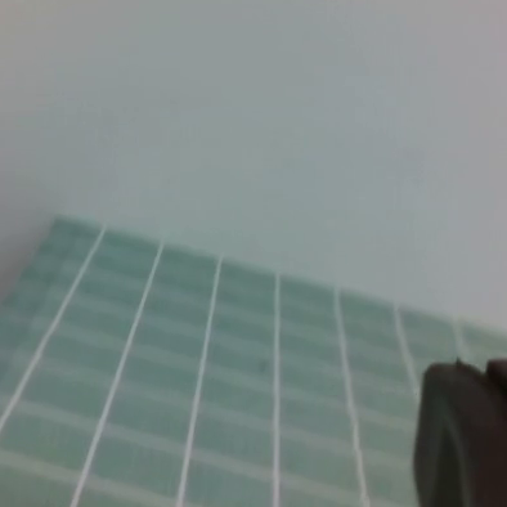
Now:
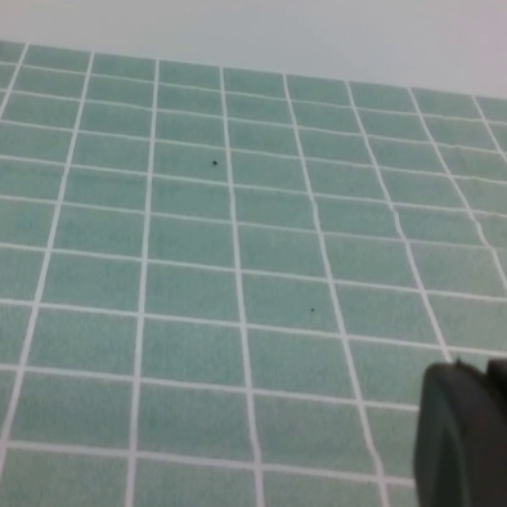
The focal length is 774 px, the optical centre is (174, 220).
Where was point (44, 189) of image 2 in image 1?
[104, 365]
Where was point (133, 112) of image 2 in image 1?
[192, 304]
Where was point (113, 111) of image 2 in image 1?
[175, 301]
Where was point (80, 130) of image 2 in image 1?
[142, 316]
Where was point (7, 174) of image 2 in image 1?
[71, 349]
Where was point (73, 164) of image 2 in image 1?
[132, 349]
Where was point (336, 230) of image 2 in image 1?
[374, 454]
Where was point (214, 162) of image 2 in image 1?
[263, 366]
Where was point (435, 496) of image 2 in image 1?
on the gripper
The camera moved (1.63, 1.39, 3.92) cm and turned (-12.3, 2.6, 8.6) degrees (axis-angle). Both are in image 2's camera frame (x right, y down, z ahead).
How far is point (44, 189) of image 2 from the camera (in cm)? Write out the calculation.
In image 1: (104, 365)
Lens distortion: small
With the camera's turn undone = (104, 365) rotated by (12.3, -2.6, -8.6) degrees = (80, 209)
Disparity in x = 80 − 44 = 36 px
Pixels from centre = 80 − 174 = -94 px
Depth = (focal length × move right − pixels from centre × move ahead) / disparity = (774 × 1.63 − (-94) × 3.92) / 36 = (1261.62 − (-368.48)) / 36 = 1630.1 / 36 = 45.3 cm
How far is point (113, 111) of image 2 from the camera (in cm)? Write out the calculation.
In image 1: (175, 301)
Lens distortion: small
With the camera's turn undone = (175, 301) rotated by (12.3, -2.6, -8.6) degrees = (139, 136)
Disparity in x = 139 − 113 = 26 px
Pixels from centre = 139 − 174 = -35 px
Depth = (focal length × move right − pixels from centre × move ahead) / disparity = (774 × 1.63 − (-35) × 3.92) / 26 = (1261.62 − (-137.2)) / 26 = 1398.82 / 26 = 53.8 cm
